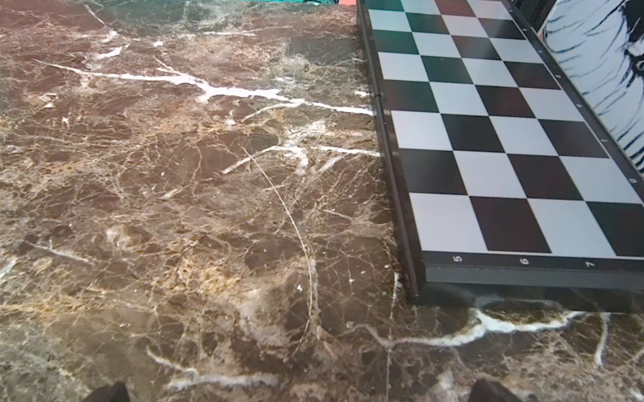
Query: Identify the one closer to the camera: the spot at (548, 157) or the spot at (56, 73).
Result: spot at (548, 157)
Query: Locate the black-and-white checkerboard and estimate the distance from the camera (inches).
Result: (501, 136), 8.3 inches
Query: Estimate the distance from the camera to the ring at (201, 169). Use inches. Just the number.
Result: Can't see any ring.
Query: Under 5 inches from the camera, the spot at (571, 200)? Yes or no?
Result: No.
